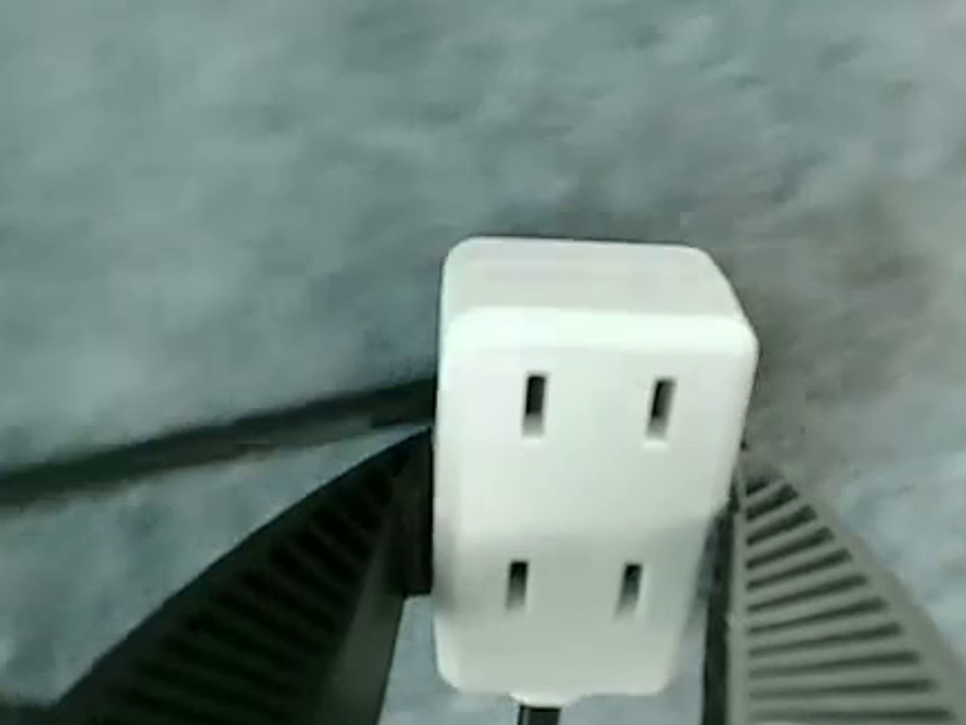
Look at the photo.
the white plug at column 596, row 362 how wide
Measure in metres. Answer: Close to 0.030 metres.
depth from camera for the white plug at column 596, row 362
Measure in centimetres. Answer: Maybe 9.7 centimetres.
